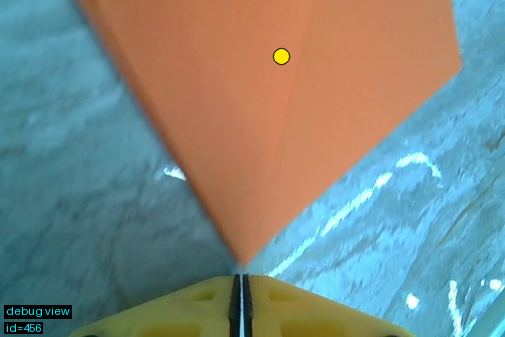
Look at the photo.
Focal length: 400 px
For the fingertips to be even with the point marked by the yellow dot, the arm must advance 1.9cm.
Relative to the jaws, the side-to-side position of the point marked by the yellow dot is 0.9cm right.
